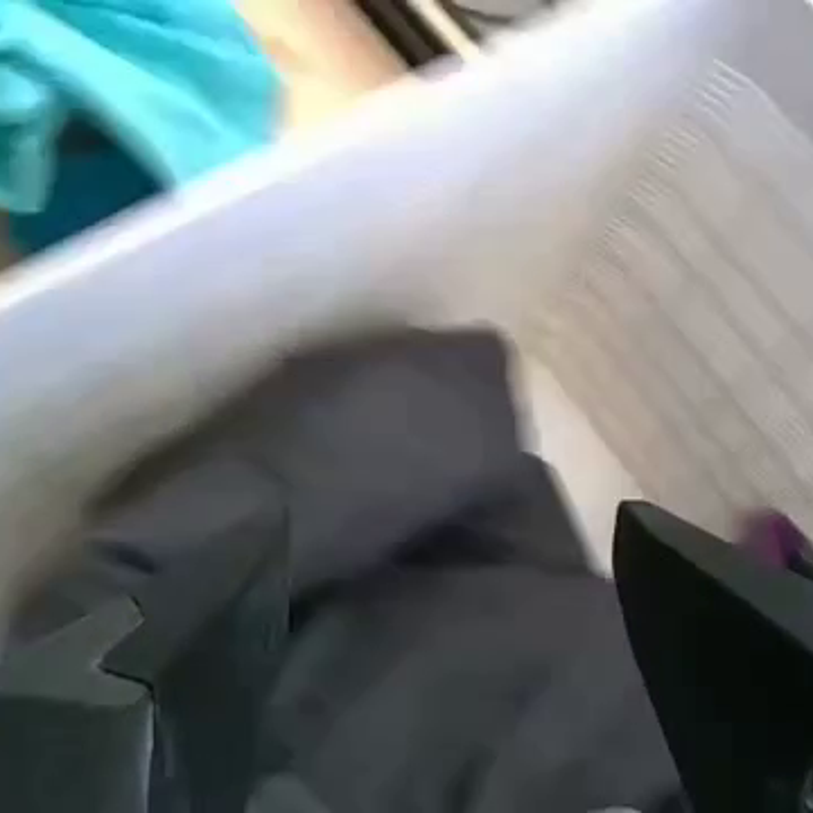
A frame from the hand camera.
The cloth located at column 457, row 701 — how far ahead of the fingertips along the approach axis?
Looks like 7.5 centimetres.

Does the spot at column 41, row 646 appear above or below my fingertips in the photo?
The spot at column 41, row 646 appears below the fingertips in the photo.

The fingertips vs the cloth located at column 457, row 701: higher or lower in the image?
In the image, the fingertips appear higher than the cloth located at column 457, row 701.

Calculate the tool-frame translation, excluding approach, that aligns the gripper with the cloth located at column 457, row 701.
Approximately 1.2 centimetres right and 10.0 centimetres down.

